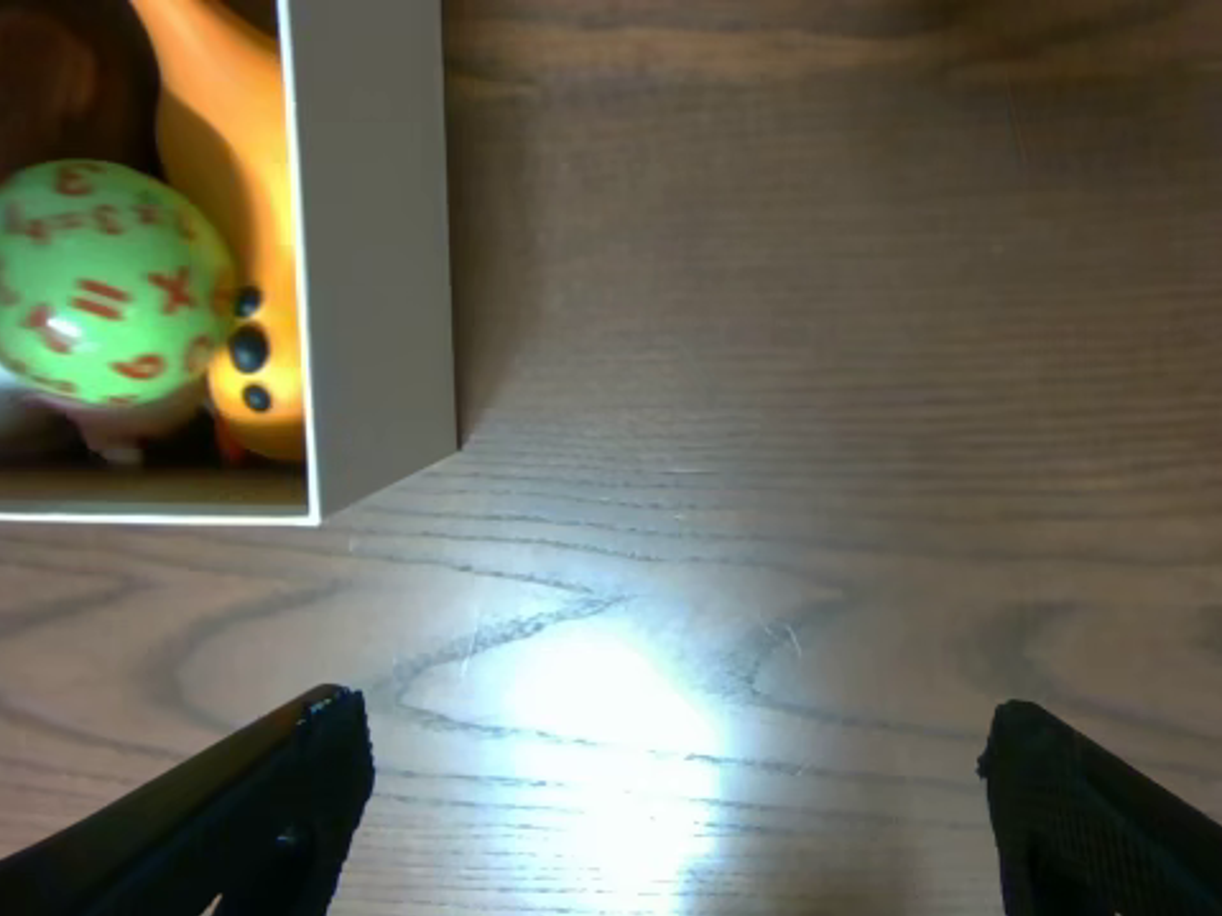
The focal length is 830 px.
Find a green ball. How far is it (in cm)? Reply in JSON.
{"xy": [103, 310], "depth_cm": 20.4}
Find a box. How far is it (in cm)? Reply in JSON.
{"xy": [363, 42], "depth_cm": 22.5}
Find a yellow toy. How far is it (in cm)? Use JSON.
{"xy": [223, 116], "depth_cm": 23.2}
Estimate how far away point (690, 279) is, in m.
0.291
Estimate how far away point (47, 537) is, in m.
0.331
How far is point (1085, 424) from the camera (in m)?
0.287
